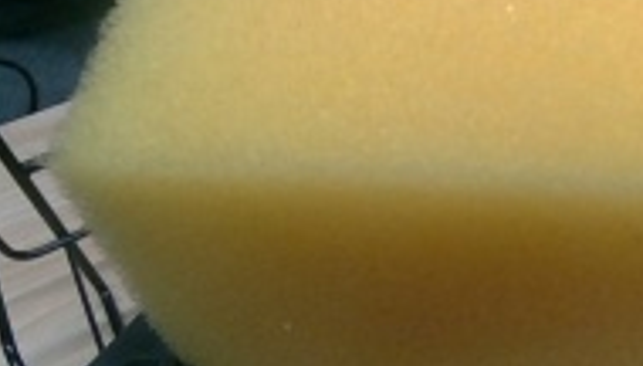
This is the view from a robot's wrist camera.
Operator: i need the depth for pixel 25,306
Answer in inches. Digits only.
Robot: 11.6
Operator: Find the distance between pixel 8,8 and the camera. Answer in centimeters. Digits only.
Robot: 172.9
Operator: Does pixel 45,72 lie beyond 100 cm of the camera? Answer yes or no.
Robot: yes
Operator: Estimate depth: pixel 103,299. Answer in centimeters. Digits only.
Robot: 28.5
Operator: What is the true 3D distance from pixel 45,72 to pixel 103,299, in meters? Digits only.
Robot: 1.368
